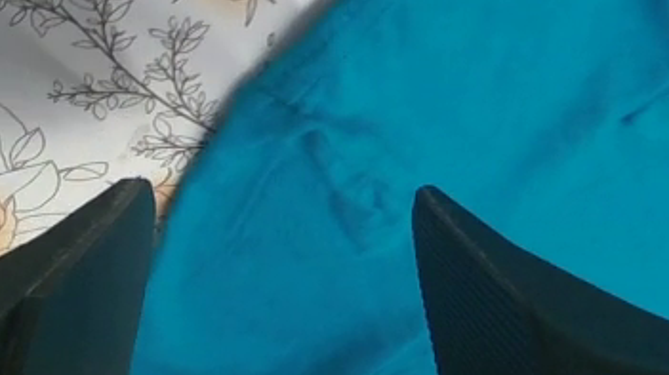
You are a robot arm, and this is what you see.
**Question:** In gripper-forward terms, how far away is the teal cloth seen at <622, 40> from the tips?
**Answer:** Still 5.4 centimeters.

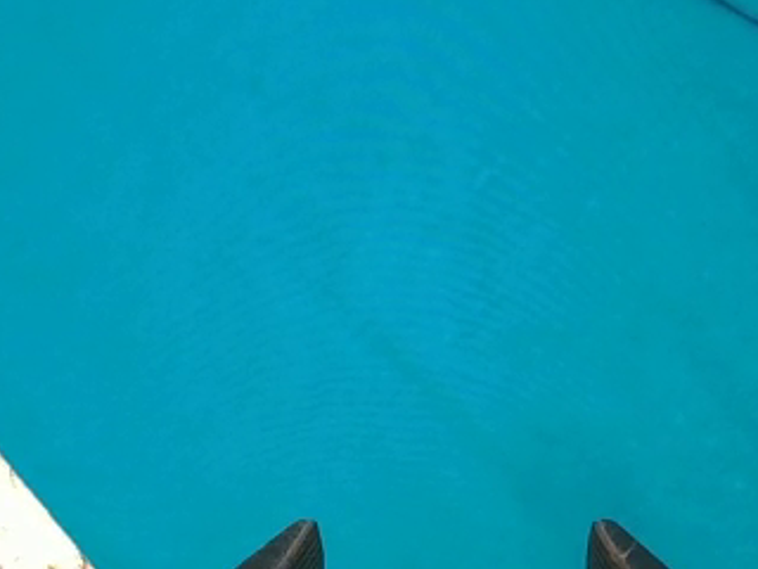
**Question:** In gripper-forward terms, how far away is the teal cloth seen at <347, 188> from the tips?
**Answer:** Still 16.2 centimeters.

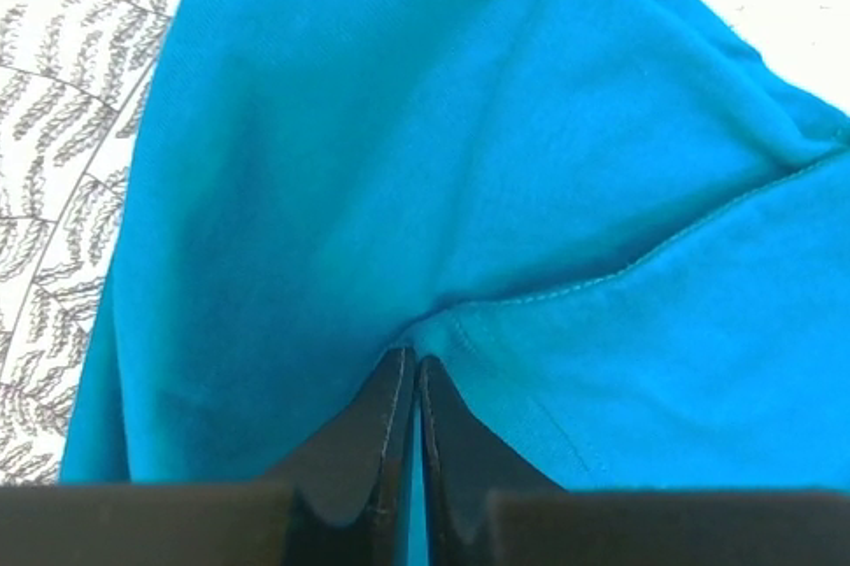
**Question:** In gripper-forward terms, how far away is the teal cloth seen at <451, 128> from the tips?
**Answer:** Still 2.7 centimeters.

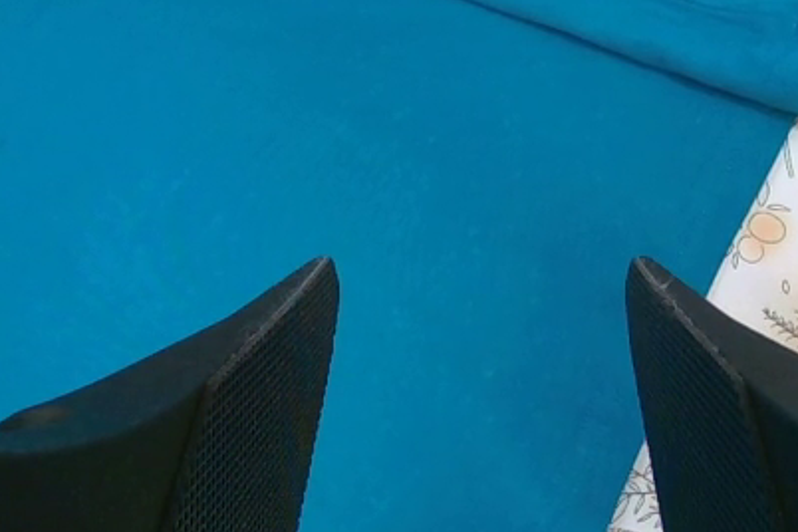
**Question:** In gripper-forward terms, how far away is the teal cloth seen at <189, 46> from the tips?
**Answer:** Still 17.9 centimeters.

